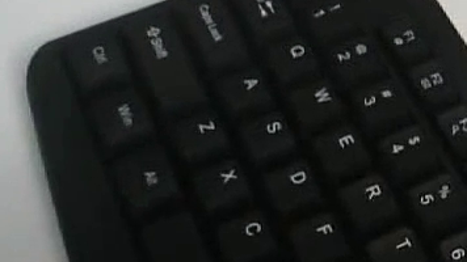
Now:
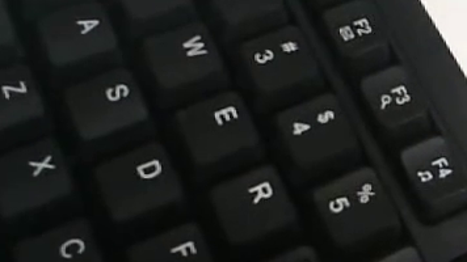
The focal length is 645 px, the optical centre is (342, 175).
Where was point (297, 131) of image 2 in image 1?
[395, 150]
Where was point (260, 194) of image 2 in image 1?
[373, 193]
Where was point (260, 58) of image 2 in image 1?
[367, 101]
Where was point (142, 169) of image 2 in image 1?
[293, 177]
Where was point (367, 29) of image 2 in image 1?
[440, 80]
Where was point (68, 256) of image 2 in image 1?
[251, 234]
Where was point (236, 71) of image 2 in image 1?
[351, 111]
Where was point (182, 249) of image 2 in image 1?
[324, 229]
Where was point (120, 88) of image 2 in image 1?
[275, 124]
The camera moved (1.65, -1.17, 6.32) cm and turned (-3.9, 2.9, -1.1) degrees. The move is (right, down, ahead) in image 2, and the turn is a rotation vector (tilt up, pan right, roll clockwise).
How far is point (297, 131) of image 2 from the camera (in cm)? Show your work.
Match in image 1: (395, 150)
Lens distortion: small
With the camera's turn undone = (395, 150) rotated by (3.9, -2.9, 1.1) degrees = (363, 107)
Parallax in x = 363 − 297 = 66 px
Pixels from centre = 363 − 342 = 21 px
Depth = (focal length × move right − pixels from centre × move ahead) / parallax = (645 × 1.65 − 21 × 6.32) / 66 = (1064.25 − 132.72) / 66 = 931.53 / 66 = 14.1 cm
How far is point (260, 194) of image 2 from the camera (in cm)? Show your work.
Match in image 1: (373, 193)
Lens distortion: small
With the camera's turn undone = (373, 193) rotated by (3.9, -2.9, 1.1) degrees = (340, 149)
Parallax in x = 340 − 260 = 80 px
Pixels from centre = 340 − 342 = -2 px
Depth = (focal length × move right − pixels from centre × move ahead) / parallax = (645 × 1.65 − (-2) × 6.32) / 80 = (1064.25 − (-12.64)) / 80 = 1076.89 / 80 = 13.5 cm
